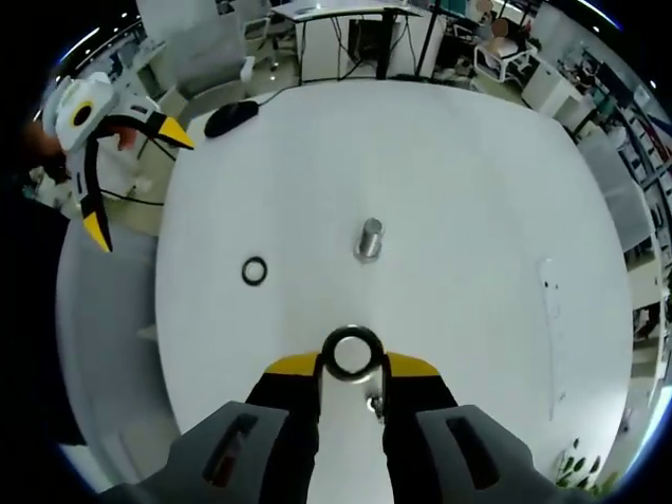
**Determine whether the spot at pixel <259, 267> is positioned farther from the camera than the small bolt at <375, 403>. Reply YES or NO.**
YES

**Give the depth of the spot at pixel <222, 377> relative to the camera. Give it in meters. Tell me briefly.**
I'd say 0.208 m.

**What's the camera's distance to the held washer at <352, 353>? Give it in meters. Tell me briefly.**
I'd estimate 0.217 m.

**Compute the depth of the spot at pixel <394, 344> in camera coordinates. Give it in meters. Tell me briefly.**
Depth: 0.219 m.

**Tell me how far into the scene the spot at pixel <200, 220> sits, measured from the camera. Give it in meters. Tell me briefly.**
It's 0.272 m away.

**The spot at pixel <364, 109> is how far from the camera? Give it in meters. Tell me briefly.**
That's 0.335 m.

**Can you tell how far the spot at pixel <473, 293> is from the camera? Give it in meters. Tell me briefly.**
About 0.234 m.

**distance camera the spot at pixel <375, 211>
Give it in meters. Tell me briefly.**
Somewhere near 0.269 m.

